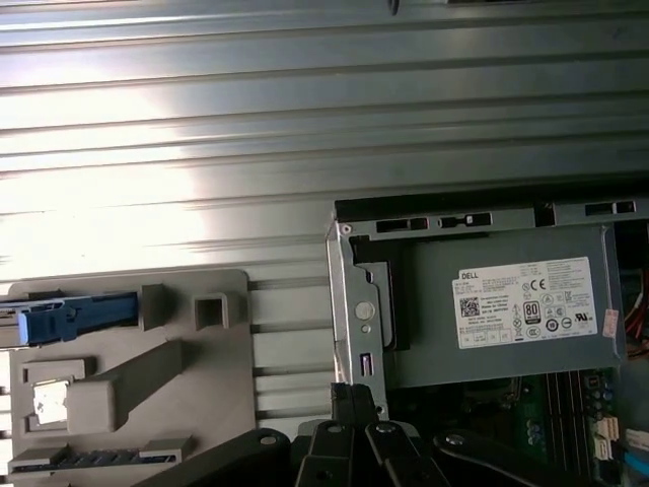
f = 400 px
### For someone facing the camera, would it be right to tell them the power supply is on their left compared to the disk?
yes

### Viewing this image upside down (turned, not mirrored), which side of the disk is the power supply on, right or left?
left

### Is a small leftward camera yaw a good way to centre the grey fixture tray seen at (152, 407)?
yes

